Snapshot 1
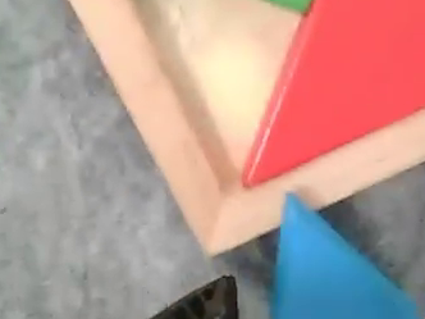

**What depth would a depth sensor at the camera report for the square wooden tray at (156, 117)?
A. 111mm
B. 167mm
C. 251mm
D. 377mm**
A.

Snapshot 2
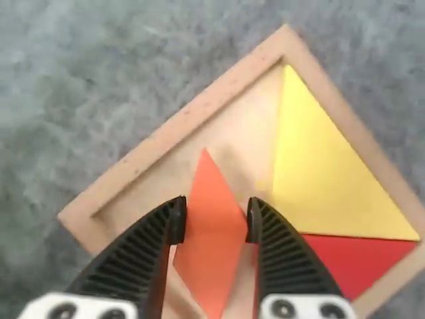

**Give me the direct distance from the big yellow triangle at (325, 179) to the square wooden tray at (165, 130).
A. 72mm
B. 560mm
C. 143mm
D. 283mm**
A.

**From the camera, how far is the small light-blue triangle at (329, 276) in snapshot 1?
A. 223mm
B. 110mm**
B.

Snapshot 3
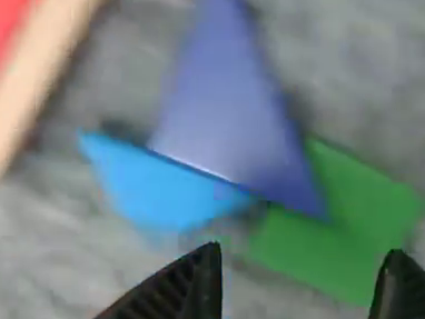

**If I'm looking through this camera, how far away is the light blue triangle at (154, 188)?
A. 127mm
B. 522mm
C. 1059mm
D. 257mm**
A.

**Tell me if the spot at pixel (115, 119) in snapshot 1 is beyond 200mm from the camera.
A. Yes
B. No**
B.

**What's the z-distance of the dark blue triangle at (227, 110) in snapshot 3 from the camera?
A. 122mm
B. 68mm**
A.

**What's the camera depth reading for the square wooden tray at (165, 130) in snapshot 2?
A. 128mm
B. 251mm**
A.

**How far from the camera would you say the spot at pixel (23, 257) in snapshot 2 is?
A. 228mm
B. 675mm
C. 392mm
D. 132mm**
D.

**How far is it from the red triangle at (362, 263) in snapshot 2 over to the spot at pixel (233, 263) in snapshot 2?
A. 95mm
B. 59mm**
B.

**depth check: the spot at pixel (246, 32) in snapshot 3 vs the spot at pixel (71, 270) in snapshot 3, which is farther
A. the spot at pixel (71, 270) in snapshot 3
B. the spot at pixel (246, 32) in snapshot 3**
A.

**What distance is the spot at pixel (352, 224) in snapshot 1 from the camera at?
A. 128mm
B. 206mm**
A.

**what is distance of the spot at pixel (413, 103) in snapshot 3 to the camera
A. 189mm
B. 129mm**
B.

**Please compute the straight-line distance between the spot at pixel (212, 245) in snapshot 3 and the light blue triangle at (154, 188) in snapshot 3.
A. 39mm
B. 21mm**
B.

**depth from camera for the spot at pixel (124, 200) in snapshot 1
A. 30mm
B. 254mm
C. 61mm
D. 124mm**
D.

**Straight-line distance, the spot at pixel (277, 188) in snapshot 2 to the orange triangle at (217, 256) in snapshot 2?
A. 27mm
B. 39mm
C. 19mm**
B.

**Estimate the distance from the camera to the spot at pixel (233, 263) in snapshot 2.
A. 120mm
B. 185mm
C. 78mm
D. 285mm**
A.

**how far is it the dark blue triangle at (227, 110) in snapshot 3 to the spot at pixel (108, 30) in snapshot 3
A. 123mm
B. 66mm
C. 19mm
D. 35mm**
D.

